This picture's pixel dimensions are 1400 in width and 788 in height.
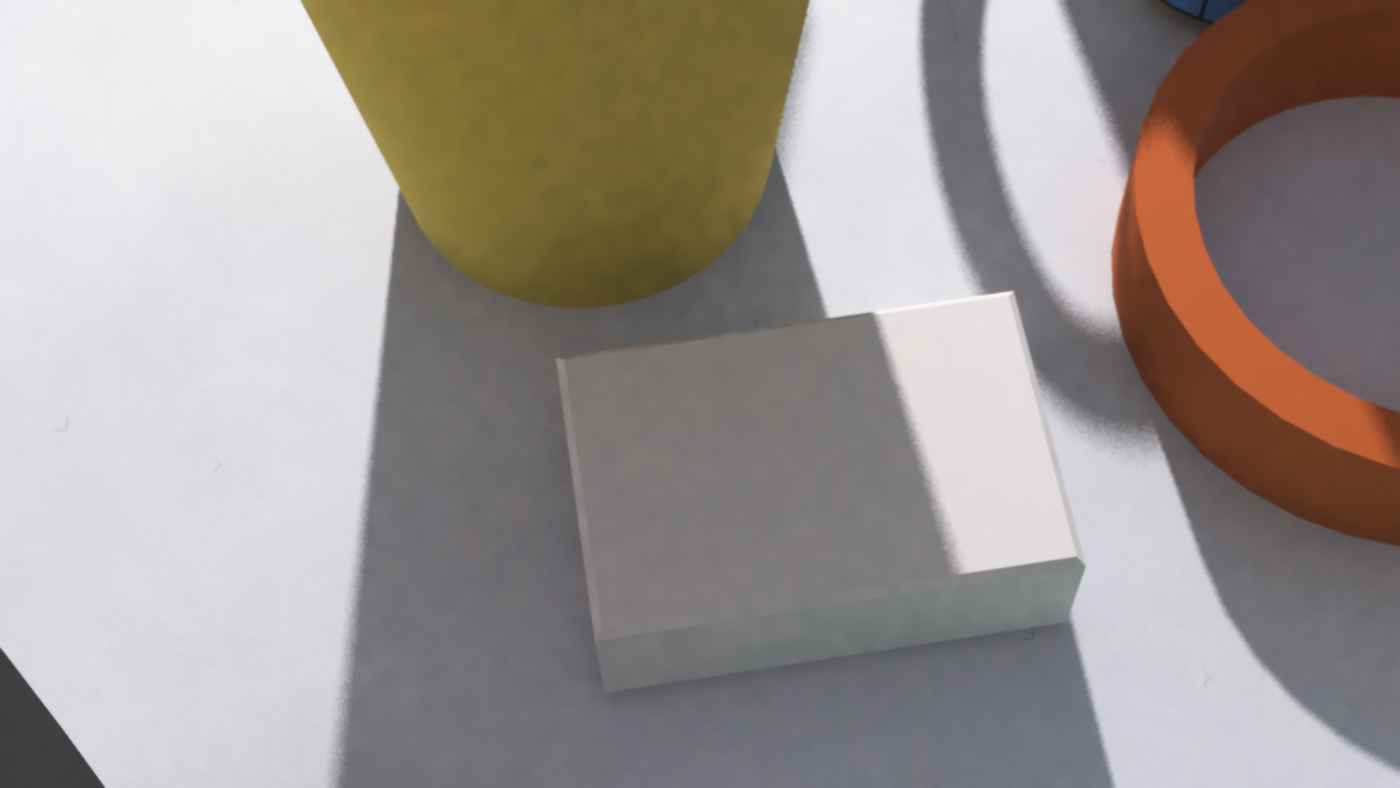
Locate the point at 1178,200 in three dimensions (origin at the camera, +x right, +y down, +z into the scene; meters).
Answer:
(0.073, -0.030, 0.317)

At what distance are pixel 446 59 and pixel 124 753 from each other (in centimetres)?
11.6

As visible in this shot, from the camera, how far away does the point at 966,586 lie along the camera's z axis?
11.46 inches

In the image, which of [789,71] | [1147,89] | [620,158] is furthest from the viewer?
[1147,89]

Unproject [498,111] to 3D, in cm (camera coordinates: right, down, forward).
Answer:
(-2.7, -3.8, 27.8)

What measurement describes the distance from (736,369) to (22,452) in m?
0.12

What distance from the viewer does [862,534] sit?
293 mm

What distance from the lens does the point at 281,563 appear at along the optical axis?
1.045ft

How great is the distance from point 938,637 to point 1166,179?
3.12 inches

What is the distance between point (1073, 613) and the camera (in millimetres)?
311

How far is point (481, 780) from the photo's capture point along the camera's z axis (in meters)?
0.30

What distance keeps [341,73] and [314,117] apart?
60 millimetres

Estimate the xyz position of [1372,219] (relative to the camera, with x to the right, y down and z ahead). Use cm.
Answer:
(11.2, -2.9, 34.3)

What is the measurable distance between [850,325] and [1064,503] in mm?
42

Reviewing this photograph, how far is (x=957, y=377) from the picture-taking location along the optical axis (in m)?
0.30

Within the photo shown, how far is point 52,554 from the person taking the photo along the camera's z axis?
320 mm

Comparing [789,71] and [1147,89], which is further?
[1147,89]

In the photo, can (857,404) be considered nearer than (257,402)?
Yes

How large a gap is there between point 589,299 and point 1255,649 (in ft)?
0.39

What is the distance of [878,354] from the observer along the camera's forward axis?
12.08 inches

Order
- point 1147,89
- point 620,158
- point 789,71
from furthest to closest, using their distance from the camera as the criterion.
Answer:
point 1147,89, point 789,71, point 620,158

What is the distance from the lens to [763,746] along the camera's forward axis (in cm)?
30.3
